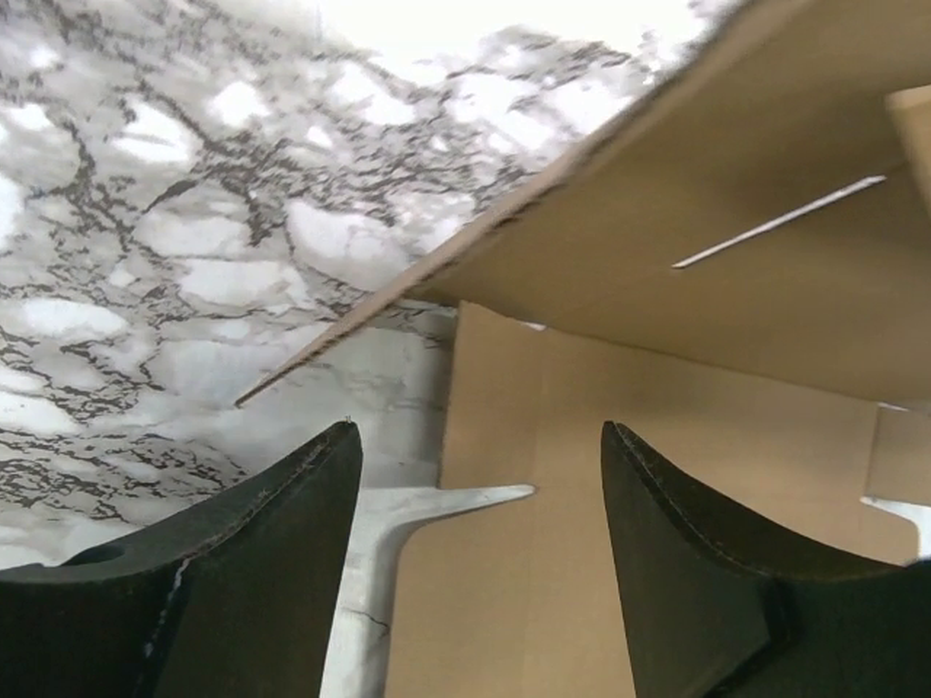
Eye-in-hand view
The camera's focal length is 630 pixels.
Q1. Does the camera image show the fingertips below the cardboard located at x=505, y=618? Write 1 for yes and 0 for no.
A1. 0.

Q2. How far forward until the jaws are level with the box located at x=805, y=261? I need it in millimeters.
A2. 53 millimeters.

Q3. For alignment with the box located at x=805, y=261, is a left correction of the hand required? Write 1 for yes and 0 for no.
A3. 0

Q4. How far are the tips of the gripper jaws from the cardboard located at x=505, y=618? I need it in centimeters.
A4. 10.1 centimeters.

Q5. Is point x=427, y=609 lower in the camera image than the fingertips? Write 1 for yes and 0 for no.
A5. 1.

